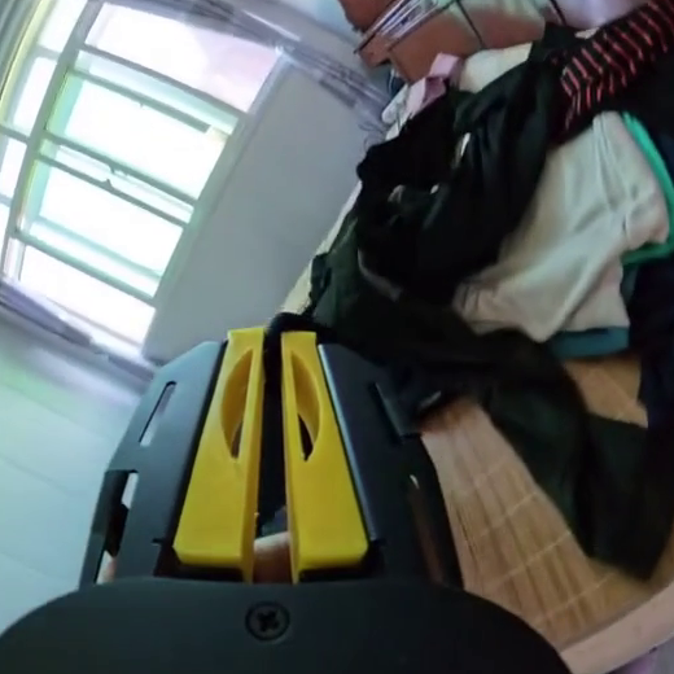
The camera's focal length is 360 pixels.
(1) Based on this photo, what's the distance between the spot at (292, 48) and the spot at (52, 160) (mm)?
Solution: 1968 millimetres
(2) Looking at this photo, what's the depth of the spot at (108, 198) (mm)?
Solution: 2327 millimetres
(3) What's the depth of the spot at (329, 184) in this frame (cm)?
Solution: 242.5 centimetres
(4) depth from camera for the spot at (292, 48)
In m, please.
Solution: 1.947 metres
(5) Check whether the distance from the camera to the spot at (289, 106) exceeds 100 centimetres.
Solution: yes
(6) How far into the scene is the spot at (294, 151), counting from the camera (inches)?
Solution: 90.2 inches
